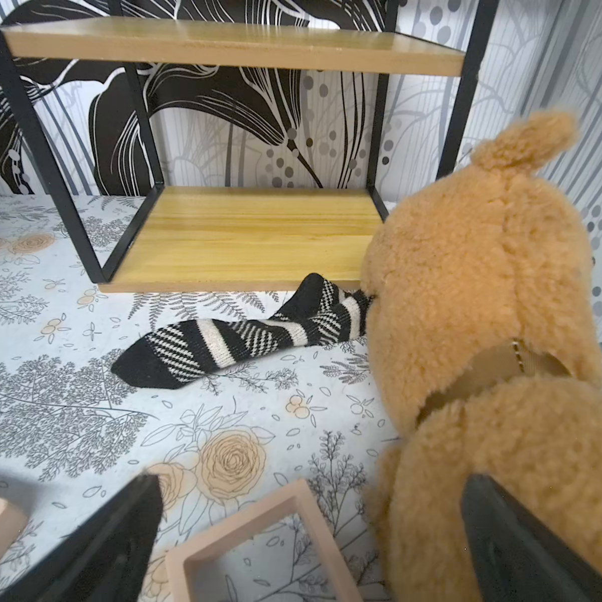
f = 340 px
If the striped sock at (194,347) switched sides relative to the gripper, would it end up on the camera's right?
Yes
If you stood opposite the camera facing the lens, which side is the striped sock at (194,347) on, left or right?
Right
